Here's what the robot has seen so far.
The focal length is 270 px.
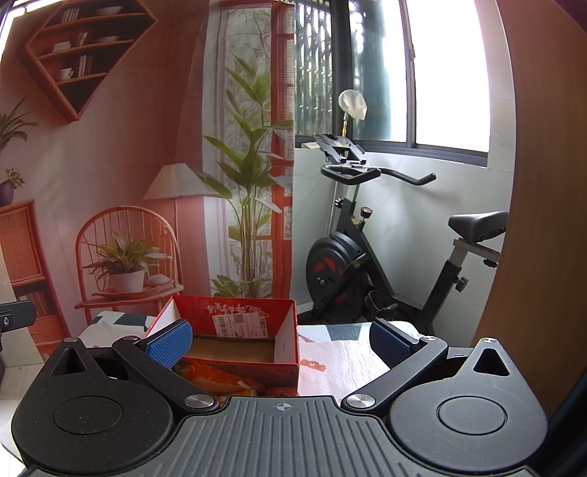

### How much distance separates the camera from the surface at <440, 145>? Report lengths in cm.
The distance between the camera and the surface at <440, 145> comes out to 119.7 centimeters.

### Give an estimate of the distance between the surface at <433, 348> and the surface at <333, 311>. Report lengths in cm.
In the real scene, the surface at <433, 348> and the surface at <333, 311> are separated by 147.0 centimeters, point to point.

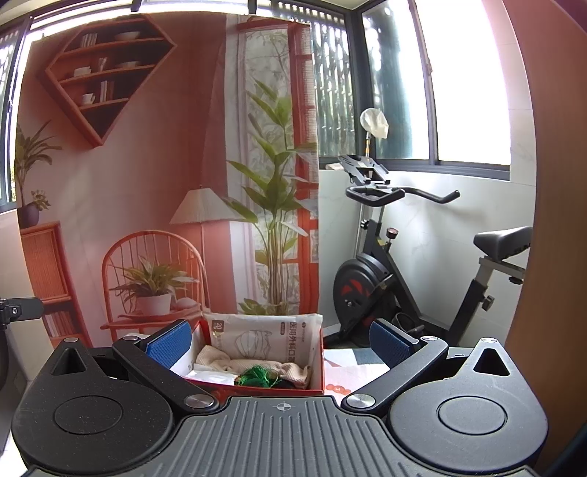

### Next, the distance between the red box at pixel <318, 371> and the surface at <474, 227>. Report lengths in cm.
A straight line from the red box at pixel <318, 371> to the surface at <474, 227> would be 100.2 centimeters long.

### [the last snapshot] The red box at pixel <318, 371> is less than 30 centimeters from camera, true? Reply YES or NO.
NO

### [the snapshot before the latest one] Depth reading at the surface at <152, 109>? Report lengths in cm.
Relative to the camera, the surface at <152, 109> sits at a depth of 82.0 centimeters.

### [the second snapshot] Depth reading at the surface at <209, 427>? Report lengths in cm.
Seen from the camera, the surface at <209, 427> lies at a depth of 4.9 centimeters.

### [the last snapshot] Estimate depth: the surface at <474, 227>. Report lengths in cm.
The surface at <474, 227> lies at roughly 100.7 centimeters from the camera.

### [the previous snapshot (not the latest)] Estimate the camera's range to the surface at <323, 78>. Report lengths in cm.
The depth at the surface at <323, 78> is 167.2 centimeters.

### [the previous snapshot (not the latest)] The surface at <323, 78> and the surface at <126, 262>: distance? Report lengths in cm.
distance from the surface at <323, 78> to the surface at <126, 262> is roughly 175.2 centimeters

